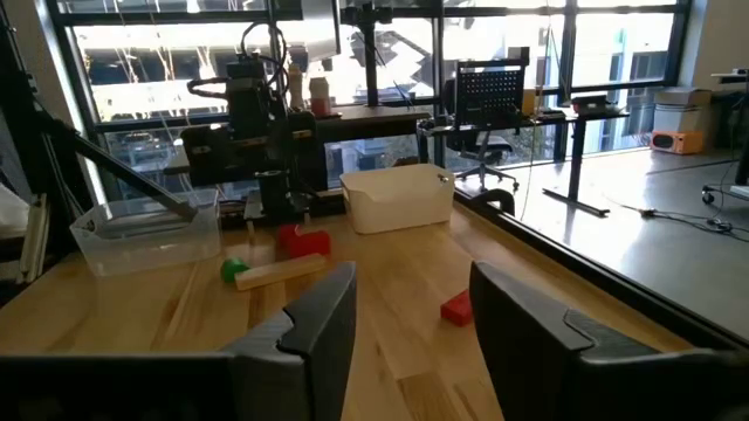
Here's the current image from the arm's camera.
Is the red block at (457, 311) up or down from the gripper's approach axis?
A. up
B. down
B
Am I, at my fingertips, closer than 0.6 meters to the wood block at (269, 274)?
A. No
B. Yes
B
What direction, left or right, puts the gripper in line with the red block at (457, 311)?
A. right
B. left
A
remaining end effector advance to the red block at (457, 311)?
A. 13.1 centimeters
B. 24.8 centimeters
B
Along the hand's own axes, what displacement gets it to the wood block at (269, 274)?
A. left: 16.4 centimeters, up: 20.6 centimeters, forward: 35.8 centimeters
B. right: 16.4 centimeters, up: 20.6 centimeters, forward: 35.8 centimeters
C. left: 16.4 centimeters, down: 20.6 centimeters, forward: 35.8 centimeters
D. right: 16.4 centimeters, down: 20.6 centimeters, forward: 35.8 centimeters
C
